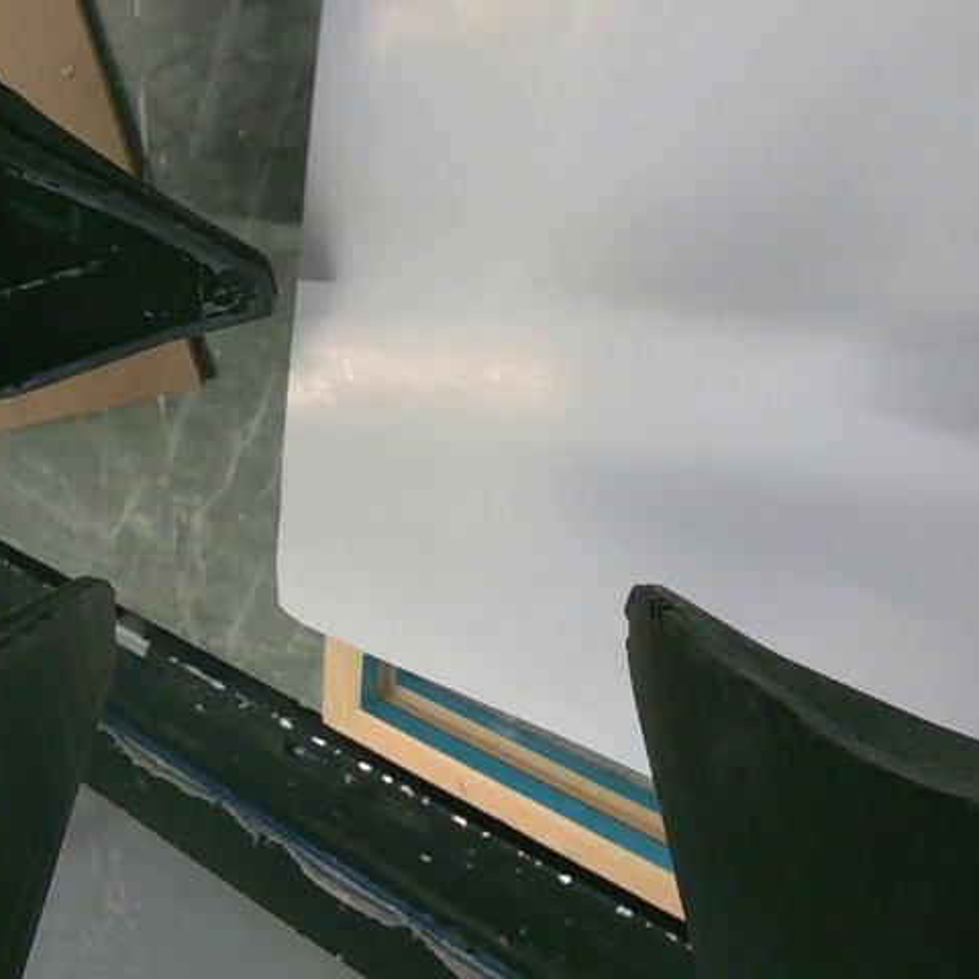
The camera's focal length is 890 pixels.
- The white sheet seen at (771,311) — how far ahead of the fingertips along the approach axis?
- 7.5 centimetres
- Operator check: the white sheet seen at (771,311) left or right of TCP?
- Right
